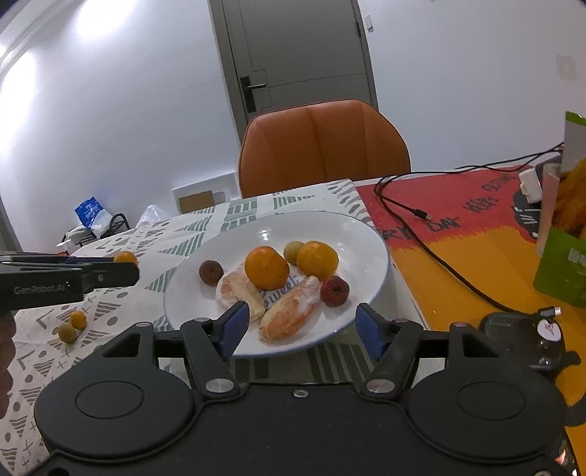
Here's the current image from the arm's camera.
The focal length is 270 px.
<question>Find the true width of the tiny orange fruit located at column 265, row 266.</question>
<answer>The tiny orange fruit located at column 265, row 266: about 4.5cm.</answer>
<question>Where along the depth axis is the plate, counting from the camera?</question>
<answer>25.5cm or so.</answer>
